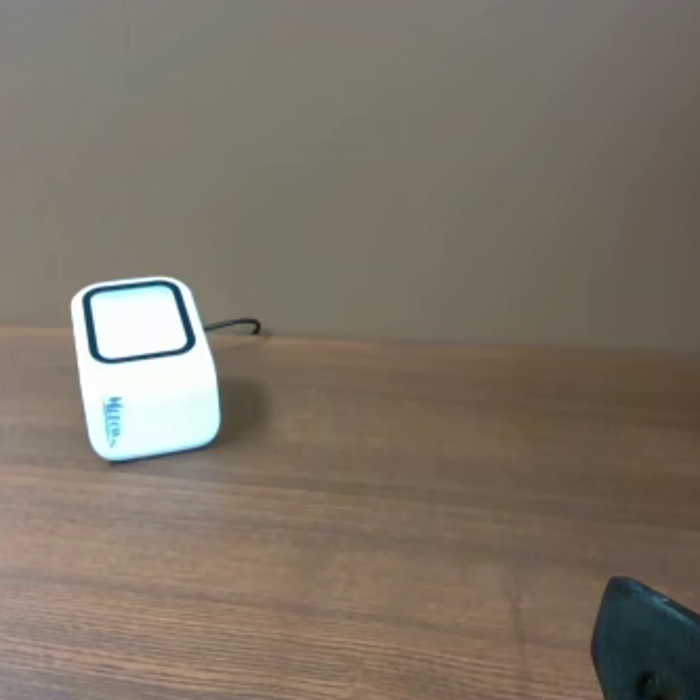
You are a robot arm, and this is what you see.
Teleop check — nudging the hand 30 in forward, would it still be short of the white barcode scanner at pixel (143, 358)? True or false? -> false
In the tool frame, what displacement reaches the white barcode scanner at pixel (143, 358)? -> left by 0.084 m, down by 0.118 m and forward by 0.344 m
